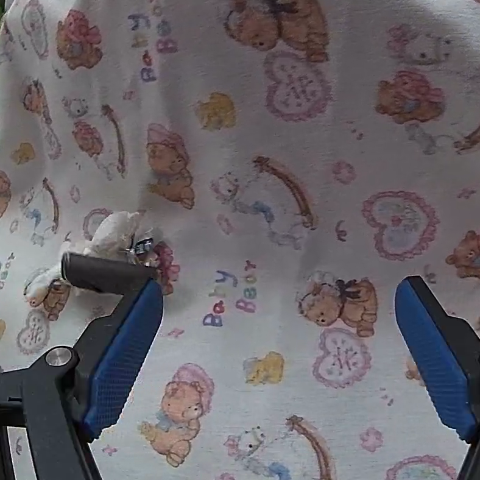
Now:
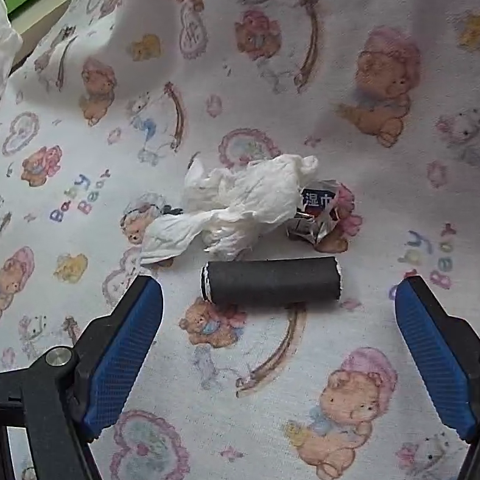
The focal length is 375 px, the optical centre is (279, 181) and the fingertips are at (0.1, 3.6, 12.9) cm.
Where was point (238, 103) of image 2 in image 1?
[89, 190]
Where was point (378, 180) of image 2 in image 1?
[189, 235]
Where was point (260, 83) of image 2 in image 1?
[99, 173]
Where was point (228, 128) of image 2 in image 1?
[86, 210]
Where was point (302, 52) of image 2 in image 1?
[115, 148]
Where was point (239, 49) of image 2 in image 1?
[80, 149]
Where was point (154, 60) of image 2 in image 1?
[31, 162]
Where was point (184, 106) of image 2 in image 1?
[57, 196]
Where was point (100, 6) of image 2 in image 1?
out of view
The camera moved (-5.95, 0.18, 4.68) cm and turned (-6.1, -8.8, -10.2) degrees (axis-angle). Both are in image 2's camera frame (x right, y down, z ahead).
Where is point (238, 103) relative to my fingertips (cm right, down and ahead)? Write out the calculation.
Same point in image 1: (89, 190)
Lens distortion: too large to triangulate
Estimated depth ≈ 17.1 cm
Right of the camera = (x - centre x) * depth / focal length = (238 - 279) * 17.1 / 375 = -1.9 cm
Down from the camera = (y - centre y) * depth / focal length = (103 - 181) * 17.1 / 375 = -3.6 cm
From the fingertips = (right, down, depth) - fingertips = (-1.9, -3.6, 17.1) - (0.1, 3.6, 12.9) = (-2.0, -7.2, 4.2) cm
Would the fingertips close on that exact spot? no
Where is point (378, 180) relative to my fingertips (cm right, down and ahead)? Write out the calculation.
Same point in image 1: (189, 235)
Lens distortion: small
With the camera's turn undone = (189, 235) rotated by (6.1, 8.8, 10.2) degrees = (244, 183)
Parallax in x = 244 - 378 = -134 px
Pixels from centre = 244 - 279 = -35 px
Depth = (focal length * move right - pixels from centre * move ahead) / parallax = (375 * (-5.95) - (-35) * 4.68) / (-134) = (-2231.25 - (-163.8)) / (-134) = -2067.45 / (-134) = 15.4 cm
Right of the camera = (x - centre x) * depth / focal length = (378 - 279) * 15.4 / 375 = 4.1 cm
Down from the camera = (y - centre y) * depth / focal length = (180 - 181) * 15.4 / 375 = 0.0 cm
From the fingertips = (right, down, depth) - fingertips = (4.1, 0.0, 15.4) - (0.1, 3.6, 12.9) = (4.0, -3.6, 2.5) cm
Would the fingertips close on that exact spot? no
